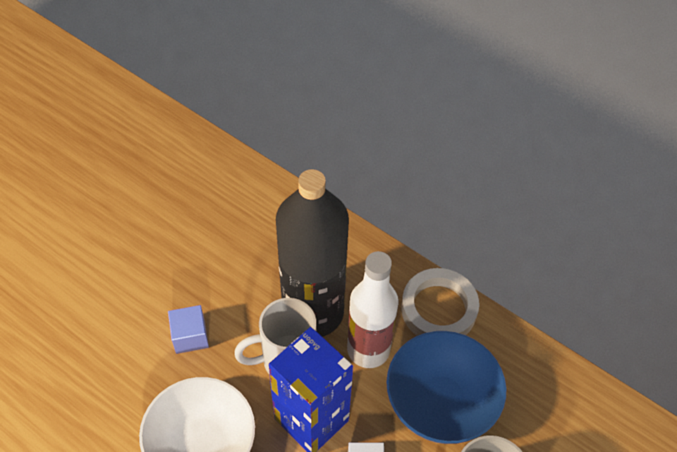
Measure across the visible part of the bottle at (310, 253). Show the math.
Real span ≈ 8.4 cm
Edges: (278, 253), (347, 253)
Apparent span = 347 − 278 = 69 px
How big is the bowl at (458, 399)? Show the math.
Real span ≈ 15.3 cm
Edges: (403, 344), (488, 429)
Apparent span = √((488 − 403)² + (429 − 344)²) = 120 px
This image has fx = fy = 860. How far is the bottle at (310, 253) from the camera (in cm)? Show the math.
Distance from the camera = focal length × real span / apparent span = 860 × 8.4 / 69 = 104.7 cm
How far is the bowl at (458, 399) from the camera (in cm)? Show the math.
Distance from the camera = focal length × real span / apparent span = 860 × 15.3 / 120 = 109.7 cm
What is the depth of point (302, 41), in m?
2.764
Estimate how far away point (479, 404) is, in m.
1.136
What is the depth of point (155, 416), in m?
1.099
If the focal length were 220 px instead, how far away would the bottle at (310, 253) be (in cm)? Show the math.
Distance from the camera = focal length × real span / apparent span = 220 × 8.4 / 69 = 26.8 cm
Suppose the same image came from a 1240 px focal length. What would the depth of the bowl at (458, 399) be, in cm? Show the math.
Distance from the camera = focal length × real span / apparent span = 1240 × 15.3 / 120 = 158.1 cm
